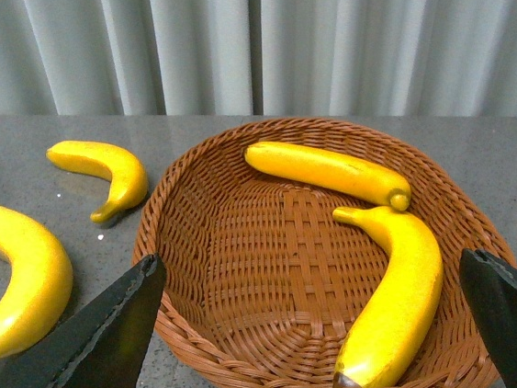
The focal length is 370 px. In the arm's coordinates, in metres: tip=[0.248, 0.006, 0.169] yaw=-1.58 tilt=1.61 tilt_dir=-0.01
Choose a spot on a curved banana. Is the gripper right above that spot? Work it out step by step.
Curved banana: at (33, 302)
Going straight down, the gripper lands: below the image
Error right in the image ≈ -0.173 m
Error up in the image ≈ 0.101 m
Image right, in the arm's axes = (cos(yaw), sin(yaw)) = (cos(-1.58), sin(-1.58)) = (-0.009, -1.000)
Image up, in the arm's axes = (-sin(yaw), cos(yaw)) = (1.000, -0.009)
Move = error right × image right + error up × image up = -0.173 × (-0.009, -1.000) + 0.101 × (1.000, -0.009) = (0.103, 0.172) m
New position = tip + move = (0.248, 0.006) + (0.103, 0.172) = (0.351, 0.178) m
Distance to move = √(0.103² + 0.172²) = 0.200 m
Lined up (within 0.02 m)? 0.200 ≥ 0.02, so no
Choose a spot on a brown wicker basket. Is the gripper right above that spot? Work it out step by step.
Brown wicker basket: at (272, 279)
Going straight down, the gripper lands: below the image
Error right in the image ≈ -0.010 m
Error up in the image ≈ 0.146 m
Image right, in the arm's axes = (cos(yaw), sin(yaw)) = (cos(-1.58), sin(-1.58)) = (-0.009, -1.000)
Image up, in the arm's axes = (-sin(yaw), cos(yaw)) = (1.000, -0.009)
Move = error right × image right + error up × image up = -0.010 × (-0.009, -1.000) + 0.146 × (1.000, -0.009) = (0.146, 0.009) m
New position = tip + move = (0.248, 0.006) + (0.146, 0.009) = (0.394, 0.015) m
Distance to move = √(0.146² + 0.009²) = 0.146 m
Lined up (within 0.02 m)? 0.146 ≥ 0.02, so no
